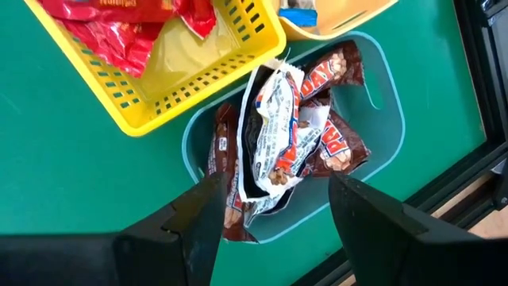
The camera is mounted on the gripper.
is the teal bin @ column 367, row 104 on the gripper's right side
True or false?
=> True.
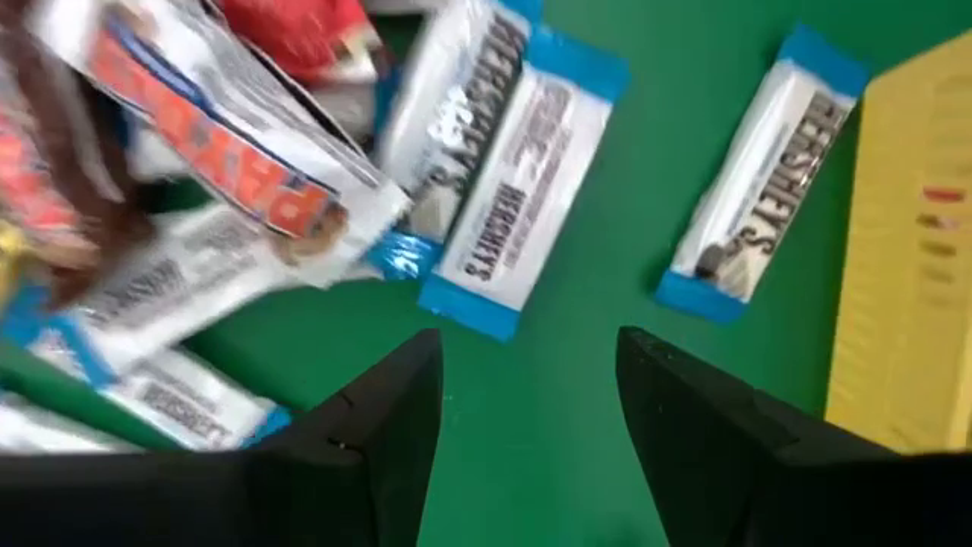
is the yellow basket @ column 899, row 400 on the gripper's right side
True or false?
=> True.
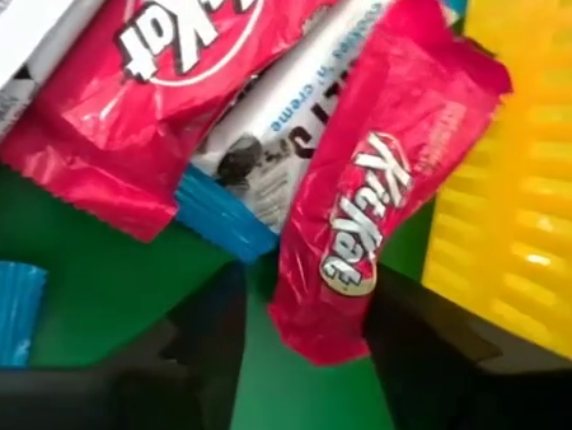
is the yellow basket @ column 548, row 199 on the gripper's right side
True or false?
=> True.
